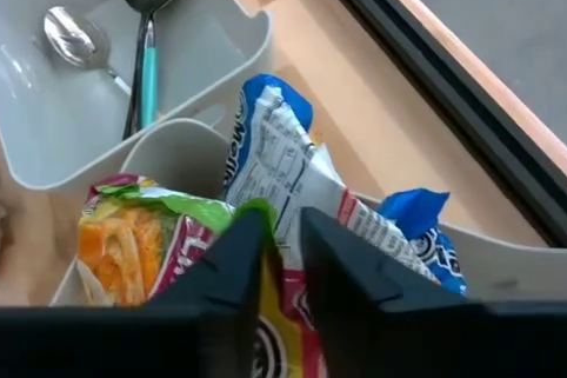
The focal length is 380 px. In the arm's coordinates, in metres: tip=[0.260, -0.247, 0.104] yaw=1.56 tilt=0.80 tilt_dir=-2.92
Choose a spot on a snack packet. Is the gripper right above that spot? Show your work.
Snack packet: at (280, 171)
Spot straight below the gripper: (294, 238)
Gap right in the image ~ -0.003 m
Gap up in the image ~ 0.022 m
Image right, in the arm's axes = (cos(yaw), sin(yaw)) = (cos(1.56), sin(1.56)) = (0.011, 1.000)
Image up, in the arm's axes = (-sin(yaw), cos(yaw)) = (-1.000, 0.011)
Move = gap right * image right + gap up * image up = -0.003 * (0.011, 1.000) + 0.022 * (-1.000, 0.011) = (-0.022, -0.003) m
Goal = tip + move = (0.260, -0.247) + (-0.022, -0.003) = (0.238, -0.250) m
Distance to move = sqrt((-0.022)**2 + (-0.003)**2) = 0.022 m
Lined up (within 0.02 m)? 0.022 >= 0.02, so no
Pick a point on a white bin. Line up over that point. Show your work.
White bin: at (58, 105)
Spot straight below the gripper: (294, 238)
Gap right in the image ~ -0.177 m
Gap up in the image ~ 0.122 m
Image right, in the arm's axes = (cos(yaw), sin(yaw)) = (cos(1.56), sin(1.56)) = (0.011, 1.000)
Image up, in the arm's axes = (-sin(yaw), cos(yaw)) = (-1.000, 0.011)
Move = gap right * image right + gap up * image up = -0.177 * (0.011, 1.000) + 0.122 * (-1.000, 0.011) = (-0.124, -0.176) m
Goal = tip + move = (0.260, -0.247) + (-0.124, -0.176) = (0.136, -0.423) m
Distance to move = sqrt((-0.124)**2 + (-0.176)**2) = 0.215 m
Lined up before moving (within 0.02 m)? 0.215 >= 0.02, so no
